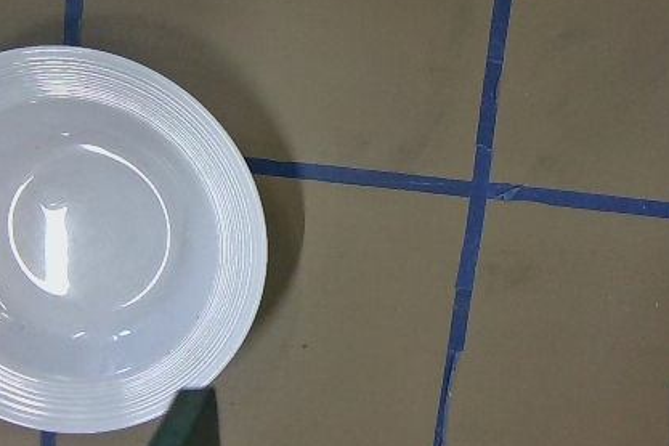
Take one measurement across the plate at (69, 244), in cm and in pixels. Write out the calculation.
Real size ≈ 22.3 cm
Edges: (67, 47), (67, 430)
Size in pixels = 430 - 47 = 383 px
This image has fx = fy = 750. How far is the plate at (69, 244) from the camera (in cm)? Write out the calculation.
Distance from the camera = focal length * real size / size in pixels = 750 * 22.3 / 383 = 43.7 cm
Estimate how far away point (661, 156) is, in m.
0.44
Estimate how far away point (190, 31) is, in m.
0.43
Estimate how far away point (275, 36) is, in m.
0.43
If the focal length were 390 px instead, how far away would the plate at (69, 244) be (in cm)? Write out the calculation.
Distance from the camera = focal length * real size / size in pixels = 390 * 22.3 / 383 = 22.7 cm
